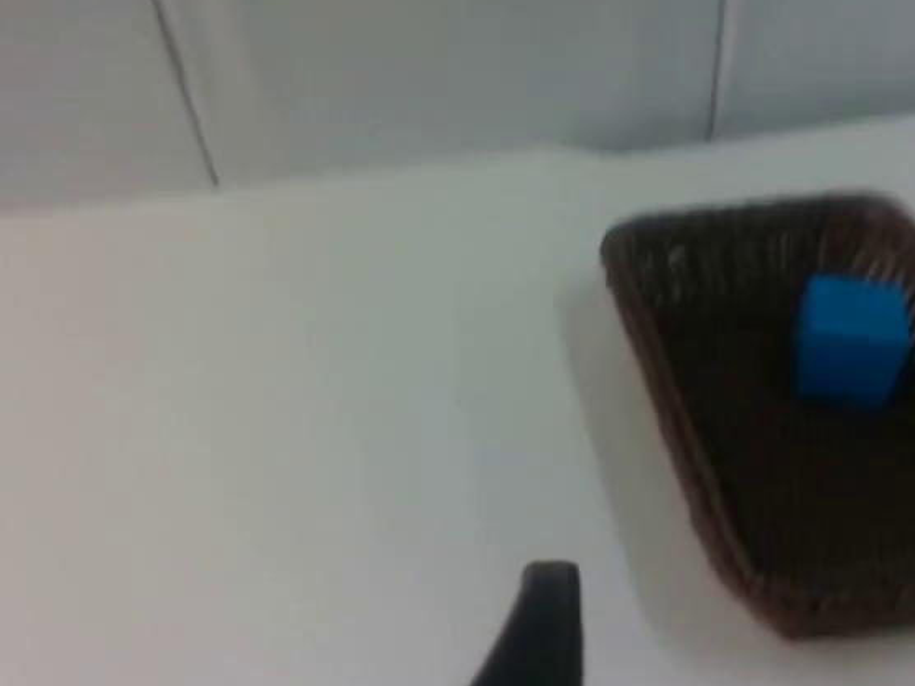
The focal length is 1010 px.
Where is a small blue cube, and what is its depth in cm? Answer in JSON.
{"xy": [853, 326], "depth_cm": 53.0}
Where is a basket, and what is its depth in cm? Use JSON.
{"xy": [846, 522], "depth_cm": 50.3}
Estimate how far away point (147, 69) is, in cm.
68.9
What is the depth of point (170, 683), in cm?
45.5
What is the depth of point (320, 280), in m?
0.68
